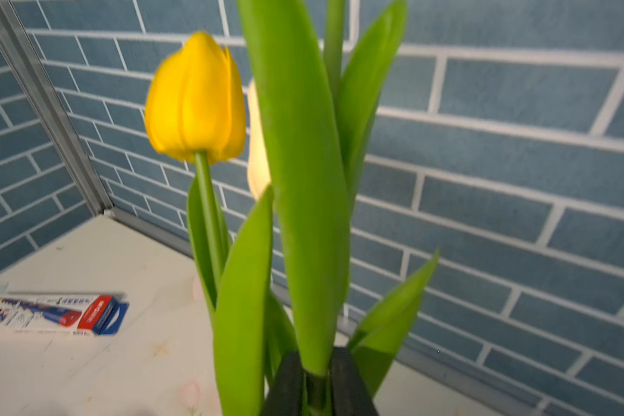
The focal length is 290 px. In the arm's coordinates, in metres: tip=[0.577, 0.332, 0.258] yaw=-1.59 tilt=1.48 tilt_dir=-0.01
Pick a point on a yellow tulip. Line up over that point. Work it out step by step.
Yellow tulip: pixel (195, 101)
Spot straight below the gripper: (310, 360)
Error right in the picture ≈ -0.039 m
Error up in the picture ≈ 0.048 m
Picture right, in the arm's axes = (cos(yaw), sin(yaw)) = (cos(-1.59), sin(-1.59)) = (-0.019, -1.000)
Picture up, in the arm's axes = (-sin(yaw), cos(yaw)) = (1.000, -0.019)
Move = error right * picture right + error up * picture up = -0.039 * (-0.019, -1.000) + 0.048 * (1.000, -0.019) = (0.049, 0.038) m
New position = tip + move = (0.577, 0.332) + (0.049, 0.038) = (0.626, 0.370) m
Length of the move = sqrt(0.049^2 + 0.038^2) = 0.062 m
Lined up before moving (within 0.02 m)? 0.062 >= 0.02, so no
